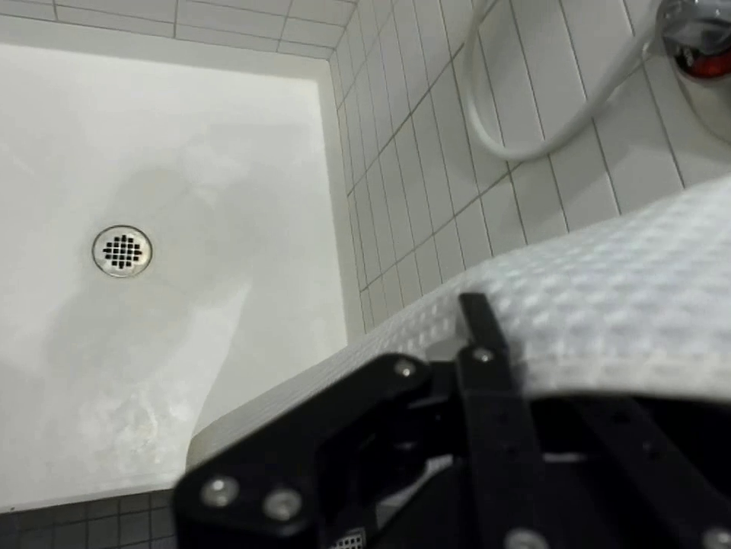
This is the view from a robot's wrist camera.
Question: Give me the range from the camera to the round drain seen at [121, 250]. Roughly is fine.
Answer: It's about 124 cm away.

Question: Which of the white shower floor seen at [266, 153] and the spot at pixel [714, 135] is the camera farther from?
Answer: The white shower floor seen at [266, 153] is further.

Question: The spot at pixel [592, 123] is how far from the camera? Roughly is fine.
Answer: 66 cm or so.

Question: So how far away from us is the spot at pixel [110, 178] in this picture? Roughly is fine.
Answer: Roughly 129 cm.

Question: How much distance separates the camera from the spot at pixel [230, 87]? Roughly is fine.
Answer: Close to 147 cm.

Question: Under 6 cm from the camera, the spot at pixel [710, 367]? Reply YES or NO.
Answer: NO

